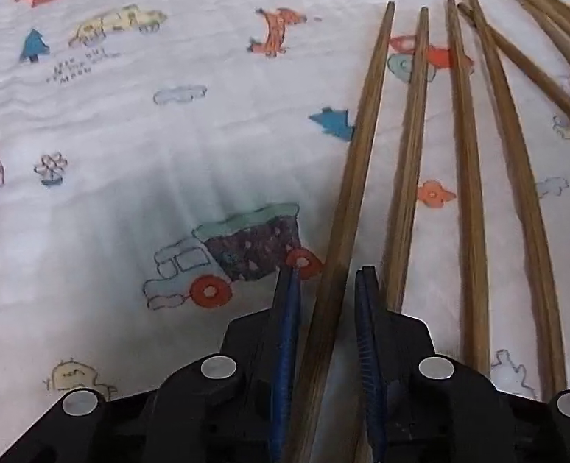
Operator: Where along the depth axis is the surface at x=244, y=228, counting from the camera in inches?
Robot: approximately 5.6 inches
Operator: Does the surface at x=558, y=236 lie farther from the camera than the surface at x=36, y=346? Write 1 for yes and 0 for no.
Robot: 1
Operator: Which of the surface at x=467, y=149 or the surface at x=184, y=305 is the shorter distance from the camera?
Robot: the surface at x=184, y=305
Operator: Estimate the camera's range to the surface at x=13, y=257. Measure in inches.
Robot: approximately 5.2 inches
Operator: What's the depth to the surface at x=501, y=334 in inches?
Robot: approximately 5.0 inches
